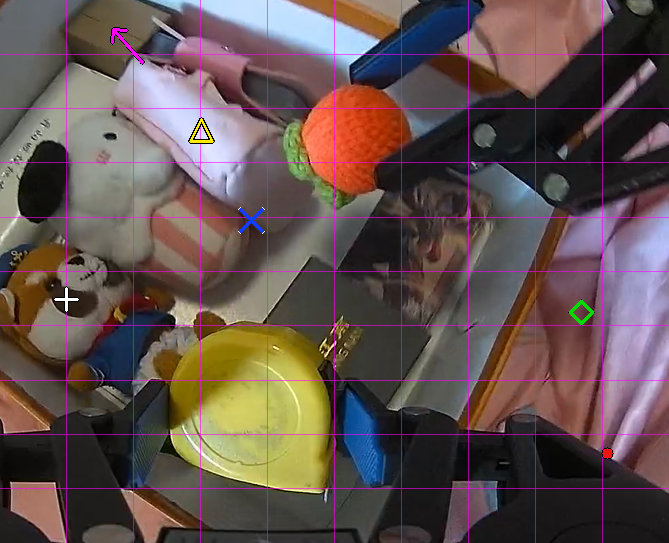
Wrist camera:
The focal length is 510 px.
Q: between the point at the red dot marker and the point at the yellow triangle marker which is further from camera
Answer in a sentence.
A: The farther one is the point at the red dot marker.
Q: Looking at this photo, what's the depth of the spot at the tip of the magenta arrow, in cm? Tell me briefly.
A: Estimated at 25.5 centimetres.
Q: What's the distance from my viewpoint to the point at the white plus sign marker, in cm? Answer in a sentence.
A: Its depth is about 21.2 centimetres.
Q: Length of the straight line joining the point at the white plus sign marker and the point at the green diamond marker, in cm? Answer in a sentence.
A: It's about 30.7 centimetres.
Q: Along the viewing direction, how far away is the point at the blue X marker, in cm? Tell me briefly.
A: 25.0 centimetres.
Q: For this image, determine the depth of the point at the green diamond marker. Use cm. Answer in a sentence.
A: That's 30.9 centimetres.
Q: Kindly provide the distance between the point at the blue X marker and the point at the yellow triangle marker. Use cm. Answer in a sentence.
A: I'd say 5.6 centimetres.
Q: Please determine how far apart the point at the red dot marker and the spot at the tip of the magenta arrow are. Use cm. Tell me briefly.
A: 39.9 centimetres or so.
